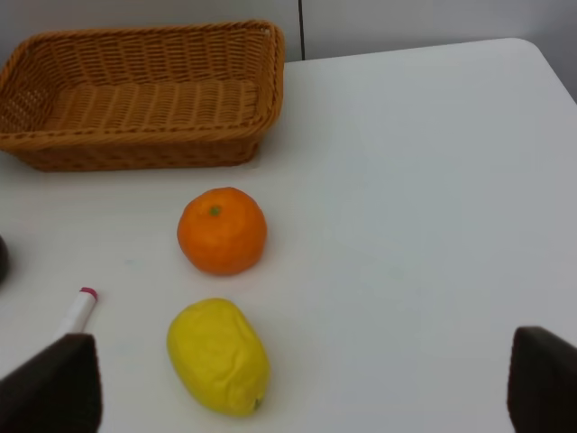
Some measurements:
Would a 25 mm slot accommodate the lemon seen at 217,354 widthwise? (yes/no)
No.
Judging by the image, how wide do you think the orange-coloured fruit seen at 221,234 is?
69 mm.
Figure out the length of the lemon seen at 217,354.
81 mm.
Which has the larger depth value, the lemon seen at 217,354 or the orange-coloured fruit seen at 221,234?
The orange-coloured fruit.
